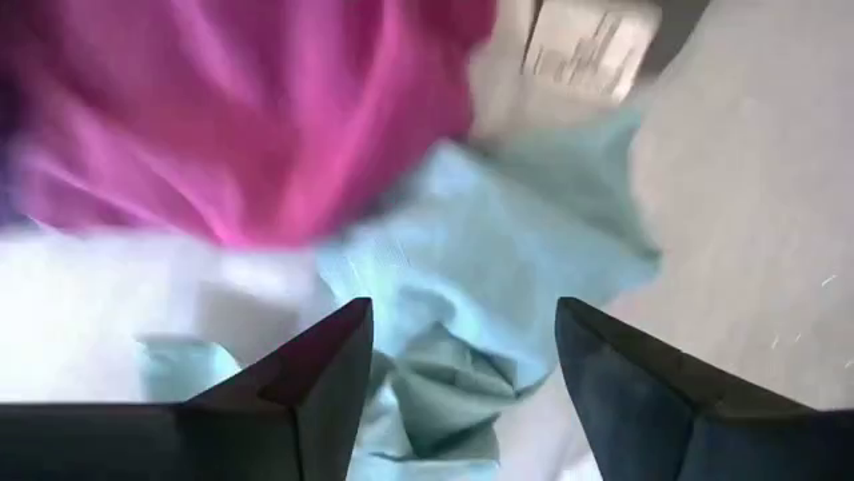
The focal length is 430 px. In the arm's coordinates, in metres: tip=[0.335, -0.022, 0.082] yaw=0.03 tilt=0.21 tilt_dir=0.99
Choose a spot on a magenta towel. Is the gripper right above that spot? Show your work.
Magenta towel: pixel (267, 120)
Where the gripper would land: (437, 265)
Offset right in the picture ≈ -0.055 m
Offset up in the picture ≈ 0.053 m
Picture right, in the arm's axes = (cos(yaw), sin(yaw)) = (cos(0.03), sin(0.03)) = (1.000, 0.030)
Picture up, in the arm's axes = (-sin(yaw), cos(yaw)) = (-0.030, 1.000)
Move = offset right × picture right + offset up × picture up = -0.055 × (1.000, 0.030) + 0.053 × (-0.030, 1.000) = (-0.057, 0.051) m
New position = tip + move = (0.335, -0.022) + (-0.057, 0.051) = (0.278, 0.029) m
Length of the move = √((-0.057)² + 0.051²) = 0.076 m
Lined up (within 0.02 m)? 0.076 ≥ 0.02, so no
